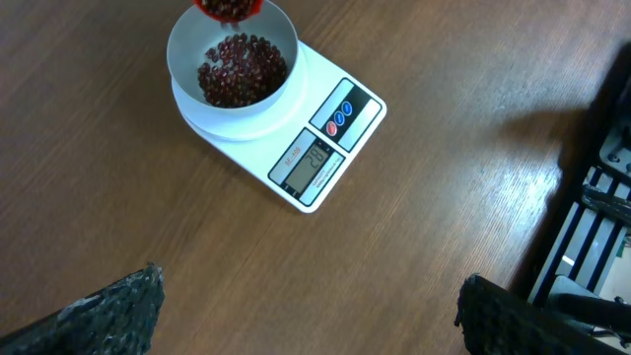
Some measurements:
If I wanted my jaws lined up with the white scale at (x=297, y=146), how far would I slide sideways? Close to 2.0 centimetres left.
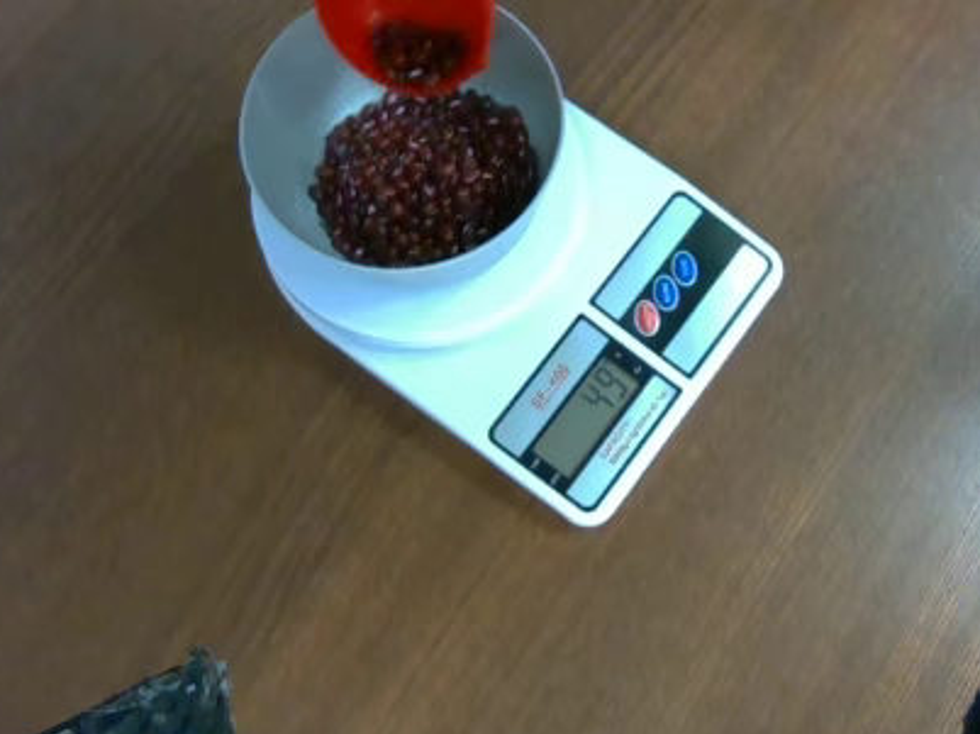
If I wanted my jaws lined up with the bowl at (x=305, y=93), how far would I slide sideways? Close to 12.3 centimetres left.
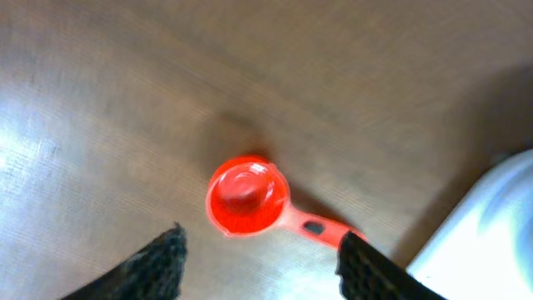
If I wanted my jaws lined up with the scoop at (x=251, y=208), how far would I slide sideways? Close to 1.2 centimetres left.
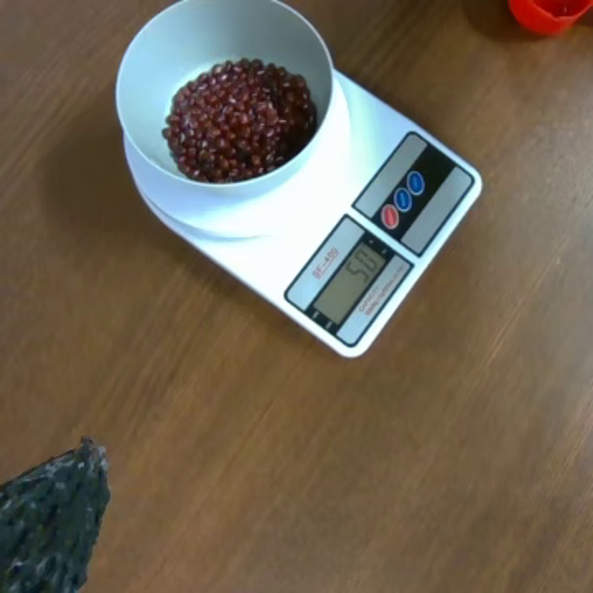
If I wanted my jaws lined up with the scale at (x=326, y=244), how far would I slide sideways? Close to 2.3 centimetres left.
